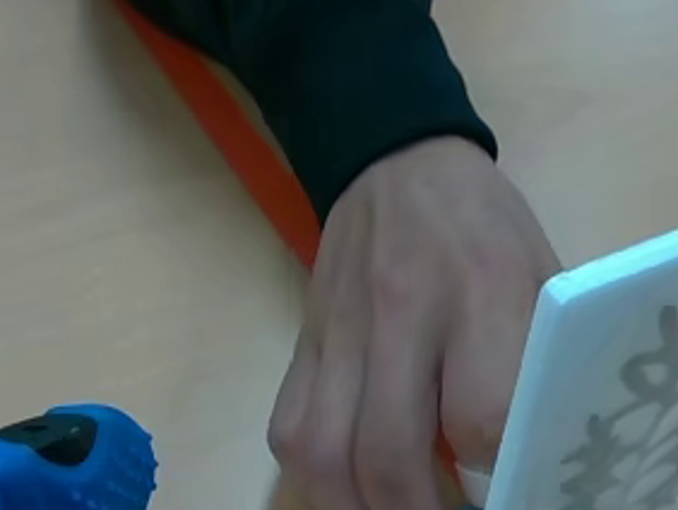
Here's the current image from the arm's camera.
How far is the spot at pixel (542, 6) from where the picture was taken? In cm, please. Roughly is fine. 49cm.
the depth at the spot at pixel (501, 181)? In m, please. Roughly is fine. 0.30m.
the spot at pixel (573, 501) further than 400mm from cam No.
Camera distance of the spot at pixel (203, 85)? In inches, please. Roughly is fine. 17in.
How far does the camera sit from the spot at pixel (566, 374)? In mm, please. 167mm.
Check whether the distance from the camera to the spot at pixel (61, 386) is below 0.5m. Yes.
